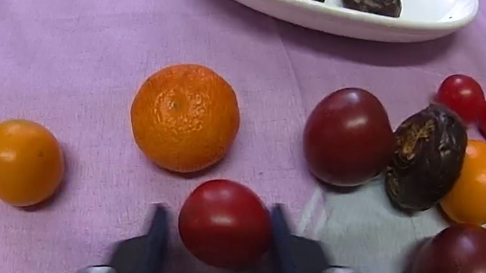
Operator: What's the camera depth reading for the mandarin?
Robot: I'd say 12.0 centimetres.
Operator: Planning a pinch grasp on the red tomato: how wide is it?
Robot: roughly 3.2 centimetres
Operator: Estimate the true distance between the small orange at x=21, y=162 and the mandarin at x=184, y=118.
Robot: I'd say 6.6 centimetres.
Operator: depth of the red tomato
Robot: Maybe 10.0 centimetres.
